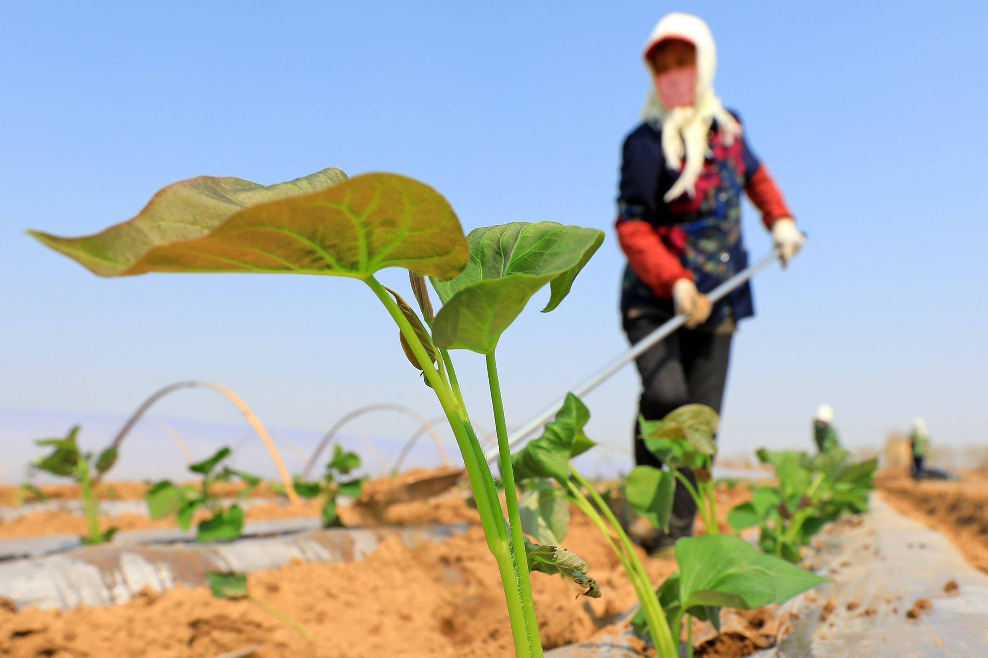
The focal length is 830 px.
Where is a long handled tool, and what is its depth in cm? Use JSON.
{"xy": [622, 360], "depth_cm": 221.2}
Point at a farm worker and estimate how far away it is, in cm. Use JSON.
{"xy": [687, 230], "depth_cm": 243.8}
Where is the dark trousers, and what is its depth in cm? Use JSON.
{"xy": [676, 389], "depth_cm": 230.2}
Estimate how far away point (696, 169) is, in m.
2.336
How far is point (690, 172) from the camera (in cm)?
233.1
